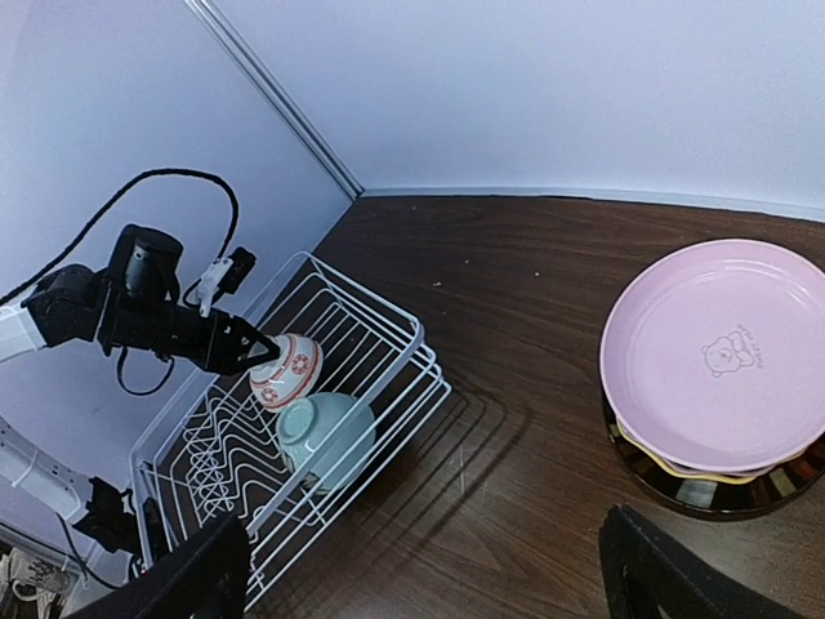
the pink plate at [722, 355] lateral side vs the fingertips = right
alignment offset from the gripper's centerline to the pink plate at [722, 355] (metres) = right: 0.224, down: 0.054
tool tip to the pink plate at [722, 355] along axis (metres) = 0.171
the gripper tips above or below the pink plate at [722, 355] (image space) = below
